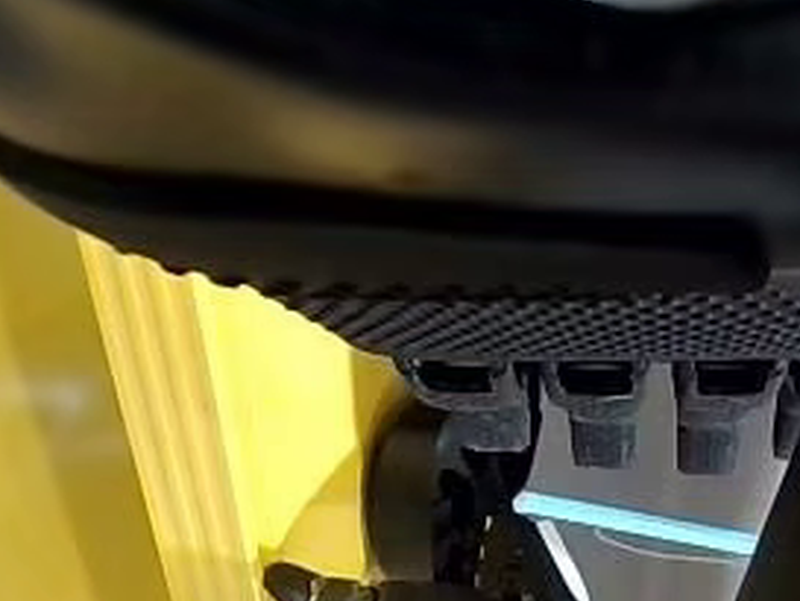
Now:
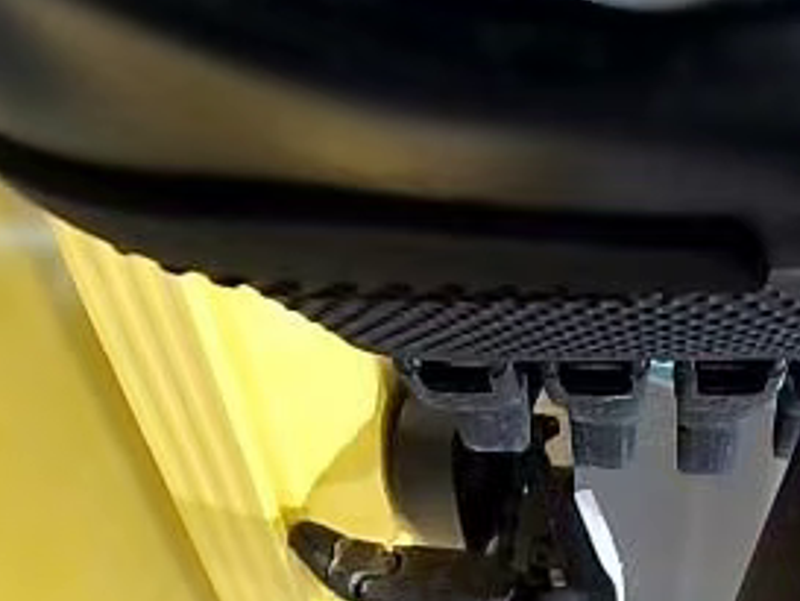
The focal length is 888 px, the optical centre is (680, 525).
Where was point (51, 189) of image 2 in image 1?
on the gripper
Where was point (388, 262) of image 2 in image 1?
on the gripper
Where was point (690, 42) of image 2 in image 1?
on the gripper
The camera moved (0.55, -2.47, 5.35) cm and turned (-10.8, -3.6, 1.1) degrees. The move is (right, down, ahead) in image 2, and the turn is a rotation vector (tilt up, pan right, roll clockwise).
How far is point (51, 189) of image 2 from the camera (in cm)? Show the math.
Same point in image 1: it moves with the camera, so can't triangulate
Depth ~ 5.7 cm
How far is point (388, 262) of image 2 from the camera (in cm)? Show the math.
Same point in image 1: it moves with the camera, so can't triangulate
Depth ~ 6.4 cm
